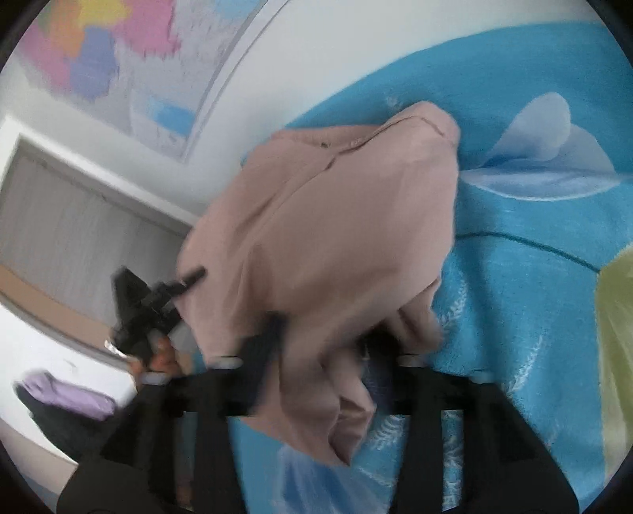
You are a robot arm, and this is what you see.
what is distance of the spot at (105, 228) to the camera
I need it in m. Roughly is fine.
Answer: I'd say 0.90 m.
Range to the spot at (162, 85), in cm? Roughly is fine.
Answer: Close to 20 cm.
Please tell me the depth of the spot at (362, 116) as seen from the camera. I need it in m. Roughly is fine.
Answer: Close to 0.18 m.
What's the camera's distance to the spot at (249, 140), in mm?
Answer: It's 299 mm away.
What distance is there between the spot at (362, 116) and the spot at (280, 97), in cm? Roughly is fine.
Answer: Estimated: 9 cm.
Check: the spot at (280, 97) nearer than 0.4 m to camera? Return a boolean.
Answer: true
